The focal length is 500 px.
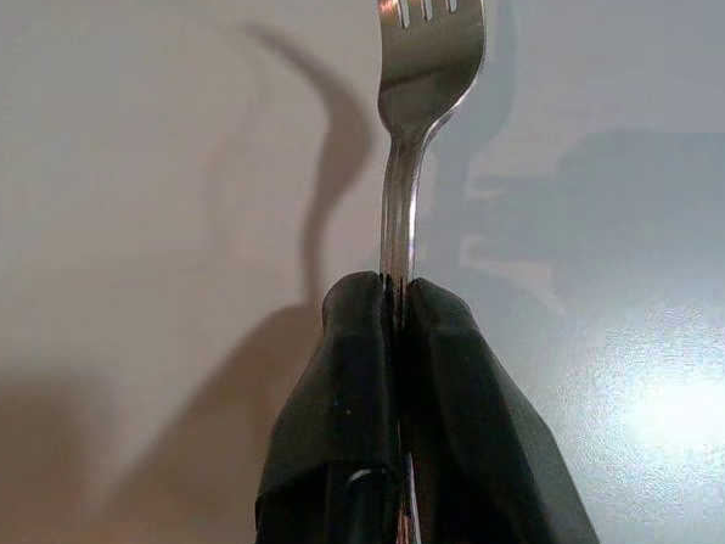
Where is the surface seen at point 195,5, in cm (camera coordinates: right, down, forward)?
(-5.4, -8.6, 15.6)

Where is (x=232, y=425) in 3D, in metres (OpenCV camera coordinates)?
(-0.031, 0.036, 0.117)

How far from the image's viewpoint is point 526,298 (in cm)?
12.6

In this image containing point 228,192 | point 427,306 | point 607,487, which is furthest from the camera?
point 228,192

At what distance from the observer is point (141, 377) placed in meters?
0.12

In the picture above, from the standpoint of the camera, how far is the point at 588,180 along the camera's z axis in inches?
5.36

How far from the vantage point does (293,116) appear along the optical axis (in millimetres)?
143

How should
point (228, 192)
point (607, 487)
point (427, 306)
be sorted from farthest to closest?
point (228, 192) → point (607, 487) → point (427, 306)

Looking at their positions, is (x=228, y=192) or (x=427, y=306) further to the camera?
(x=228, y=192)

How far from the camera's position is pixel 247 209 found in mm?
134

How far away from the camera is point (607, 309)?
0.12 meters

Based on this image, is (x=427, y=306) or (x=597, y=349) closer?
(x=427, y=306)

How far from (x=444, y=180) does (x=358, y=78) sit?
1.62 inches

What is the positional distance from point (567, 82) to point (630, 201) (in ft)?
0.13

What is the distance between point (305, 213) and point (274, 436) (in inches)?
2.99

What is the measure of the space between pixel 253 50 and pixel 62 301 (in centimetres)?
9.1

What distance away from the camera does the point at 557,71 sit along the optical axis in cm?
14.6

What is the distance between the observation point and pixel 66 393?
12.0 cm

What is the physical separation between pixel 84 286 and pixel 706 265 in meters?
0.16

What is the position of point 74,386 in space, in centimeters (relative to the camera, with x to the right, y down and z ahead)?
(-7.1, 2.8, 12.1)

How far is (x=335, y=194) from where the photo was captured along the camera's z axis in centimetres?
13.5

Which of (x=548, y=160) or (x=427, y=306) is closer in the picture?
(x=427, y=306)
